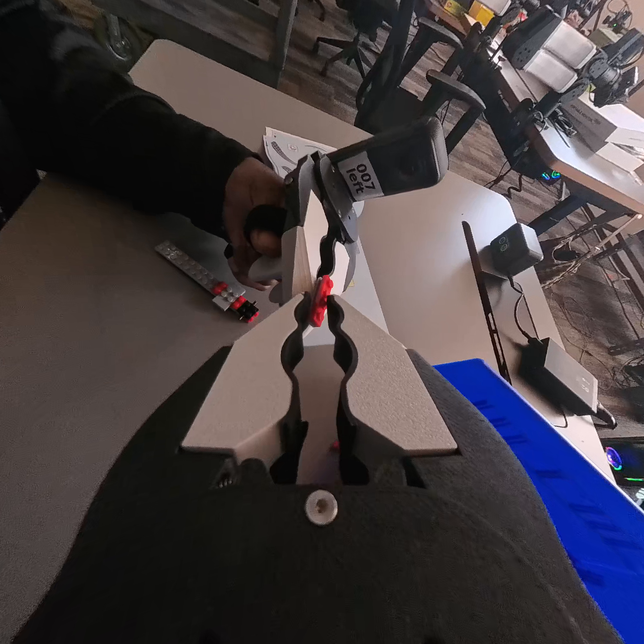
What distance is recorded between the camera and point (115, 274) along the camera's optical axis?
0.257 metres

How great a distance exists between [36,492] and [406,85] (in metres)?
3.852

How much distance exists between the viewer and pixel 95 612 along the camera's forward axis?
0.039 meters

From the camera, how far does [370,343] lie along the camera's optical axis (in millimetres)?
99

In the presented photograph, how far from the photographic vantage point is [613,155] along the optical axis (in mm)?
1135

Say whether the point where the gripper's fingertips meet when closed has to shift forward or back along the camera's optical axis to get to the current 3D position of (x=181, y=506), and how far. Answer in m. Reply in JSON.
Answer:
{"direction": "back", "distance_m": 0.103}

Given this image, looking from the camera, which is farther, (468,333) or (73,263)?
(468,333)

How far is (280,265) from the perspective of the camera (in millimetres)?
181

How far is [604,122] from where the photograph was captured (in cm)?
107.6

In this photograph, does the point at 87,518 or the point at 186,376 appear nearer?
the point at 87,518

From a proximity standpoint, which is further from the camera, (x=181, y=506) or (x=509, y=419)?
(x=509, y=419)

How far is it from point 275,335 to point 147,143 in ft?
0.886

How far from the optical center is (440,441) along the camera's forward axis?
67 mm

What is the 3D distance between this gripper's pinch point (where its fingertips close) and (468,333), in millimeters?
334

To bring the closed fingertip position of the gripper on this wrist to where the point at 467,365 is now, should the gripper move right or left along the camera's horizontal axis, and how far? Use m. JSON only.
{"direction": "right", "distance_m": 0.135}

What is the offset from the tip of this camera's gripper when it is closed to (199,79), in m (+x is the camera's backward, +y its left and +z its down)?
(-0.268, 0.190, -0.362)

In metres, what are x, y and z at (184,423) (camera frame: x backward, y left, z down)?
(-0.069, 0.035, 0.026)

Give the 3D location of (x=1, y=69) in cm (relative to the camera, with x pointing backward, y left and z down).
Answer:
(-22.1, 26.2, -20.7)

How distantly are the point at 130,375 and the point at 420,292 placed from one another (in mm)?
363

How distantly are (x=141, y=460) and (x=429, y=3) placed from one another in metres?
2.648

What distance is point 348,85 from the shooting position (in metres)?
2.372

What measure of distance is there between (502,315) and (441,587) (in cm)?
49.9

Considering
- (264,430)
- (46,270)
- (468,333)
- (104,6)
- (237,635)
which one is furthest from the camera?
(104,6)

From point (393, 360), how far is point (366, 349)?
0.010m

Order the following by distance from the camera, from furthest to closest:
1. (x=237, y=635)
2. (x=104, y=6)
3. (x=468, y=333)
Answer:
(x=104, y=6) → (x=468, y=333) → (x=237, y=635)

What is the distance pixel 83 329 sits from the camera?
0.229 metres

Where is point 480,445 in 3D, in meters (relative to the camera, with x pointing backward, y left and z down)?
(-0.066, -0.039, 0.030)
